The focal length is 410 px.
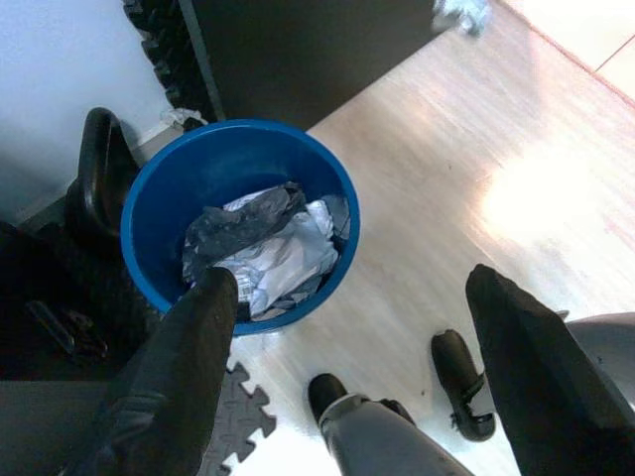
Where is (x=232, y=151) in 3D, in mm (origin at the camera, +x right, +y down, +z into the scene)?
(-133, -135, 617)

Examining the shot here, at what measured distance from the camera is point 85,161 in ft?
1.942

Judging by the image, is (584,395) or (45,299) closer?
(584,395)

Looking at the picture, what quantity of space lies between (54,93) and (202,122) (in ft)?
0.811

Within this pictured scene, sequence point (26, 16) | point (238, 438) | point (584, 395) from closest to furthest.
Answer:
1. point (584, 395)
2. point (26, 16)
3. point (238, 438)

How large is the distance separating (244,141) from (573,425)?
0.588 m

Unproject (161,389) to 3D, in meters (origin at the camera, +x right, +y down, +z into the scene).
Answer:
(-0.024, 0.023, 0.062)

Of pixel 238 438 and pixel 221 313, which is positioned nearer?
pixel 221 313

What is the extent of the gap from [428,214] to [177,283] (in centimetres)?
47.9

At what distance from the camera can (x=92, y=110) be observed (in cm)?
62.6

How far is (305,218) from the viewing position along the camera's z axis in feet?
2.035

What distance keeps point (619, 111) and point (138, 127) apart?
1.037m

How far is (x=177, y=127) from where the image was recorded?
0.786 meters

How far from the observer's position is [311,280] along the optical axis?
562 millimetres

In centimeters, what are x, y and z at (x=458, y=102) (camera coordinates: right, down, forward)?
(31.0, -30.2, 88.5)

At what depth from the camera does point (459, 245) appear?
2.522 ft

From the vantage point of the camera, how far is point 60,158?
68.1cm

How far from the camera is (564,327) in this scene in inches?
2.95

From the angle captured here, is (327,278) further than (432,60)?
No

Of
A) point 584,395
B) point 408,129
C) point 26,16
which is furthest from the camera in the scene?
point 408,129

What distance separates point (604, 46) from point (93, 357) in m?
1.249

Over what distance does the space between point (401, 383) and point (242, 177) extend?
0.439m

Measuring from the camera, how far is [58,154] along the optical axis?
0.673m
